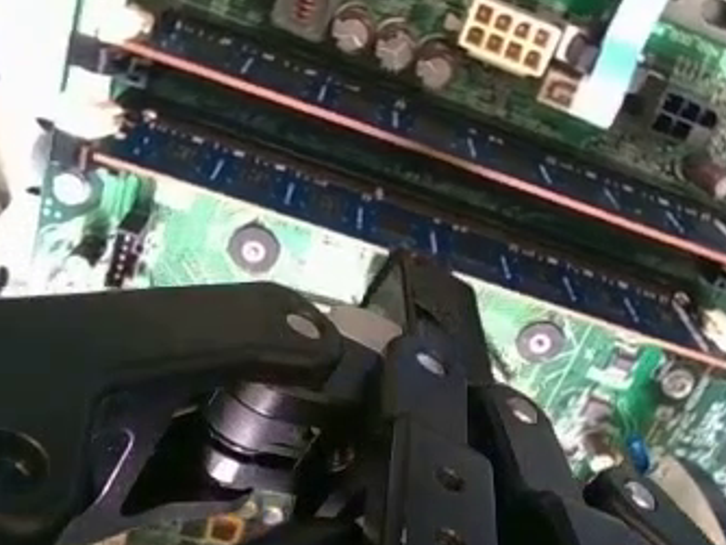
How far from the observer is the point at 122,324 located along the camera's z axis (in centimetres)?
9.2

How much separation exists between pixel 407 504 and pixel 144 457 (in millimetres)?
33

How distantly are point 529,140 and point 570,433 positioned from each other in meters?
0.084

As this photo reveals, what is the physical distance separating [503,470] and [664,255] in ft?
0.359

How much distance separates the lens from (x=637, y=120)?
187mm

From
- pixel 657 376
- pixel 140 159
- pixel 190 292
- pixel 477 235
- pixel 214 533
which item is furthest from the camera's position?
pixel 214 533

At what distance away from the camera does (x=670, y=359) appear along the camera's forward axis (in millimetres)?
218

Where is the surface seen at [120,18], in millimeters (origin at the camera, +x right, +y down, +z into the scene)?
(-45, -48, 167)

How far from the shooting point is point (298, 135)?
187 mm

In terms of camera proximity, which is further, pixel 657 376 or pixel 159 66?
pixel 657 376

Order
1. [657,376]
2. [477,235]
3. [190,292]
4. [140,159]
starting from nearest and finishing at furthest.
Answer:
1. [190,292]
2. [140,159]
3. [477,235]
4. [657,376]

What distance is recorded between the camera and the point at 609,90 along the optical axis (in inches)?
6.61

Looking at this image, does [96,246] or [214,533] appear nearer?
[96,246]

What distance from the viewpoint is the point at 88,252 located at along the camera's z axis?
0.683 ft

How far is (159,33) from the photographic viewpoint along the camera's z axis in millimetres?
168

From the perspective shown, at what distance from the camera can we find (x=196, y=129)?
0.595ft

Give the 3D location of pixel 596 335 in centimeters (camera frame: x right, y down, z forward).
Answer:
(5.9, 1.6, 21.5)

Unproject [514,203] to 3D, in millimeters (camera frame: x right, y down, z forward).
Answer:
(34, -15, 194)

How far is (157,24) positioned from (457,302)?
3.18 inches

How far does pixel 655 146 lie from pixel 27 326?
0.150 meters

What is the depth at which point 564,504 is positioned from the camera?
0.094m

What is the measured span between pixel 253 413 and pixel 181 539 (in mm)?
155

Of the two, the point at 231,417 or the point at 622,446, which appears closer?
the point at 231,417
